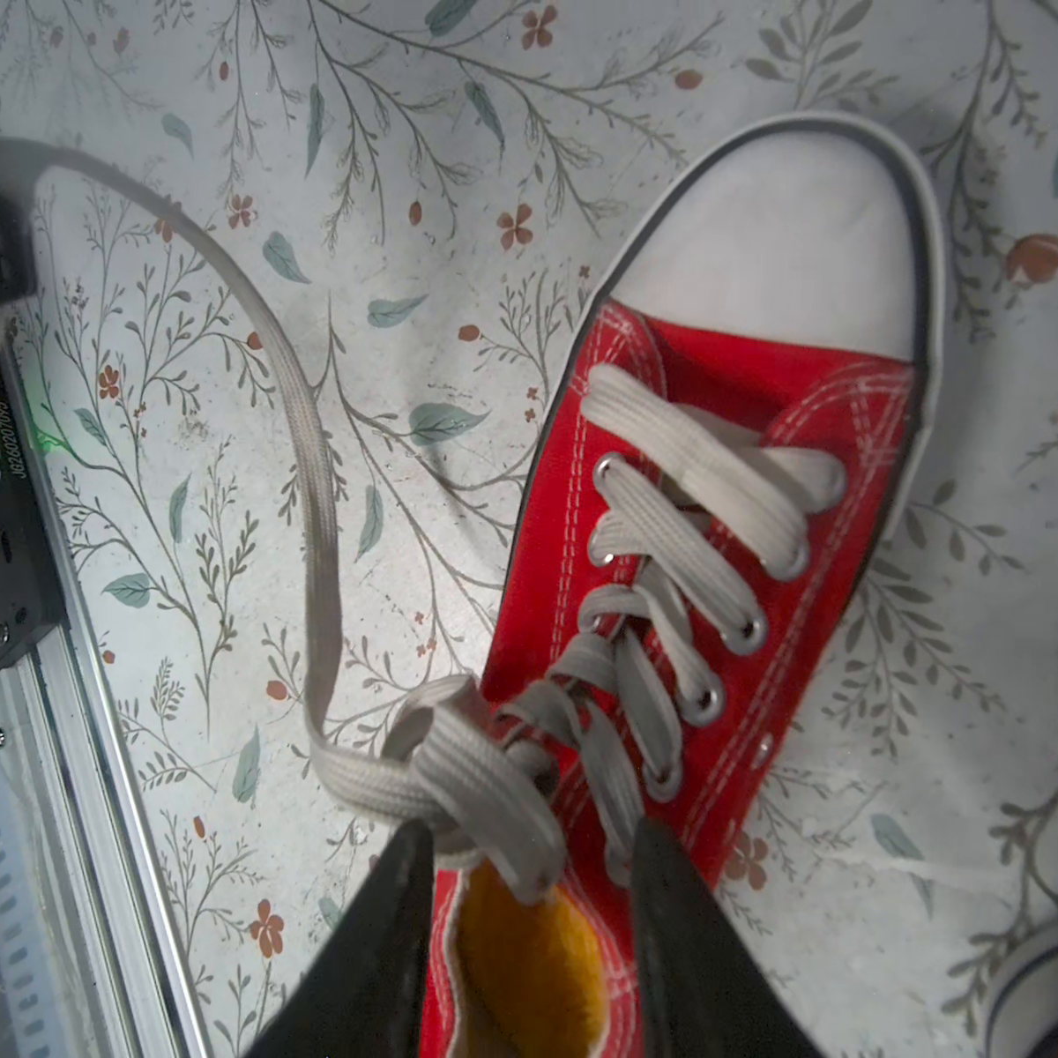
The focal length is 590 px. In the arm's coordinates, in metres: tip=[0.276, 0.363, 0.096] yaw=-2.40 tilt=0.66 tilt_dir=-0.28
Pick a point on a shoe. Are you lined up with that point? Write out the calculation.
Shoe: pixel (742, 409)
Going straight down, the gripper lands at: (540, 857)
Gap right in the picture ≈ 0.030 m
Gap up in the picture ≈ 0.076 m
Picture right, in the arm's axes = (cos(yaw), sin(yaw)) = (cos(-2.40), sin(-2.40)) = (-0.737, -0.675)
Picture up, in the arm's axes = (-sin(yaw), cos(yaw)) = (0.675, -0.737)
Move = gap right · picture right + gap up · picture up = 0.030 · (-0.737, -0.675) + 0.076 · (0.675, -0.737) = (0.029, -0.076) m
Goal = tip + move = (0.276, 0.363) + (0.029, -0.076) = (0.305, 0.287) m
Distance to move = √(0.029² + (-0.076)²) = 0.081 m
Lined up (within 0.02 m)? 0.081 ≥ 0.02, so no
